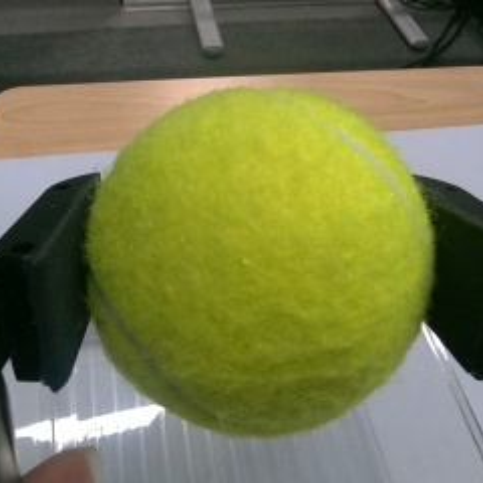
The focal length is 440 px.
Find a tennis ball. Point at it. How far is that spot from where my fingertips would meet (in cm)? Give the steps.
Where the fingertips would meet: at (240, 222), depth ≈ 10.8 cm
Tennis ball: at (258, 244), depth ≈ 7.3 cm
Ahead = object depth - fingertip depth = 7.3 - 10.8 = -3.5 cm
Right of the fingertips ≈ 0.2 cm
Down from the fingertips ≈ 0.5 cm
Total distance = √(ahead² + right² + down²) = √((-3.5)² + 0.2² + 0.5²) = 3.5 cm
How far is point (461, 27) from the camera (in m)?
1.732
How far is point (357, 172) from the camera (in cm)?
7.8
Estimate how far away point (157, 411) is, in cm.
21.1
